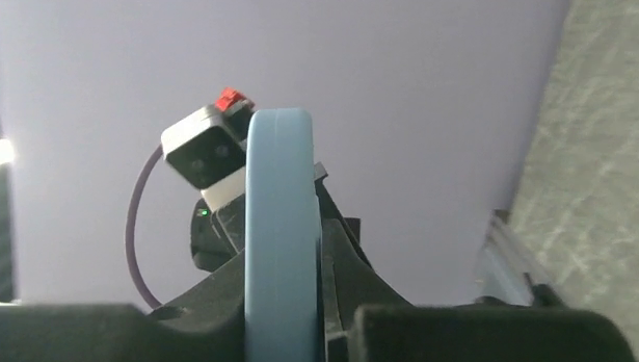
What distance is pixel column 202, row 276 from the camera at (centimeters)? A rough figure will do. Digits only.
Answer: 85
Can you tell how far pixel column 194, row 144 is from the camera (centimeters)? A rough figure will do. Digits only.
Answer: 27
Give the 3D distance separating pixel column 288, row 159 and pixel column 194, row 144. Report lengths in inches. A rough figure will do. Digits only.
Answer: 7
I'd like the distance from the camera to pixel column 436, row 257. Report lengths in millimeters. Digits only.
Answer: 846
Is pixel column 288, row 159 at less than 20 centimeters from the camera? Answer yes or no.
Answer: Yes.
